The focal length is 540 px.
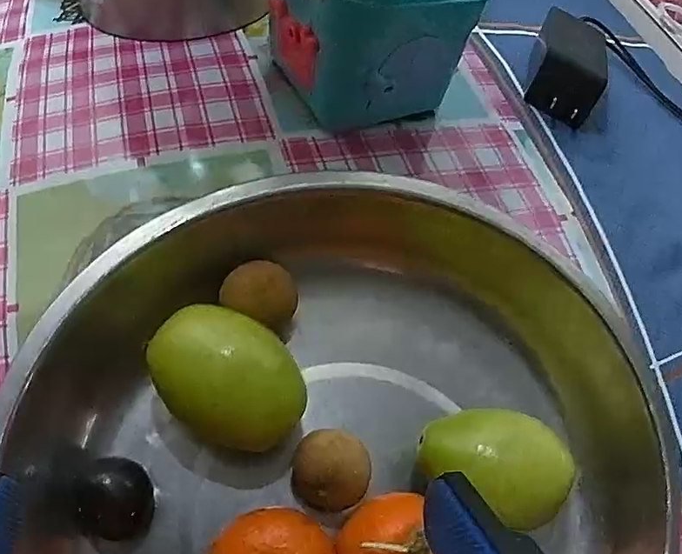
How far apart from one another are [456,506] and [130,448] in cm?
11.6

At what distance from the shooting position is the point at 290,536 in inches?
5.25

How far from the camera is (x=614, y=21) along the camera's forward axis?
37.4 cm

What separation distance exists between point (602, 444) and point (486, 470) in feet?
0.210

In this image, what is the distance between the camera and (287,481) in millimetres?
168

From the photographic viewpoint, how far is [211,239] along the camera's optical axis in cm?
17.7

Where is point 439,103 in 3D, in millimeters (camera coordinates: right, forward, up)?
(53, 260, 87)

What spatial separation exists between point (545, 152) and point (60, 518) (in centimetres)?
27.5

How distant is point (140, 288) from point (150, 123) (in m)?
0.101

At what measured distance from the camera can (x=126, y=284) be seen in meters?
0.162

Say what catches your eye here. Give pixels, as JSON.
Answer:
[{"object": "steel basin", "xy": [638, 342]}]

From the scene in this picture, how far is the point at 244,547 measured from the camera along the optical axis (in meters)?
0.131

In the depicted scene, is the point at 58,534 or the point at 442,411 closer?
the point at 58,534

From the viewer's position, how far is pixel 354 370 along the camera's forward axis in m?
0.190

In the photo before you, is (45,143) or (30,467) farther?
(45,143)

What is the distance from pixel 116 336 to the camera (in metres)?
0.163

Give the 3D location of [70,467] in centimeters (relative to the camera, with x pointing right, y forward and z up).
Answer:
(-8.5, 14.6, -6.1)

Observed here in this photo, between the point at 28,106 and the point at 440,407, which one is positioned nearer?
the point at 440,407
